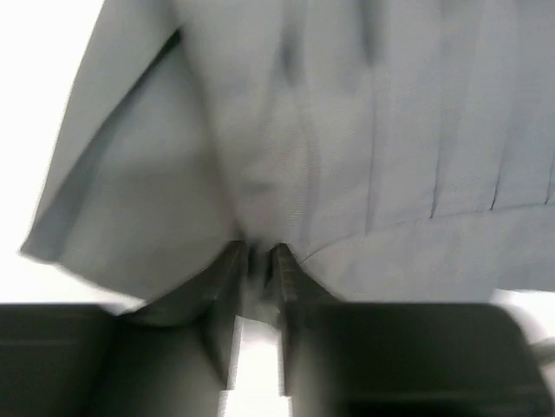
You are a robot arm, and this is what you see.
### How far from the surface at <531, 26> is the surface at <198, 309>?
0.215m.

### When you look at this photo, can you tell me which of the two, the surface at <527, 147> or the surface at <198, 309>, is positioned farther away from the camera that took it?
The surface at <527, 147>.

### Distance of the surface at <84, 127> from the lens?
0.132m.

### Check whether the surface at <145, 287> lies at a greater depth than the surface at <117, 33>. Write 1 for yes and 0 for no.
1

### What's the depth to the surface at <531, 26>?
0.174m.

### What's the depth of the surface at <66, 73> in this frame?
0.152m.

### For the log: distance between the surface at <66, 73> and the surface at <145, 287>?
0.104m.

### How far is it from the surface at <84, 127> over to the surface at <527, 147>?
0.233m.

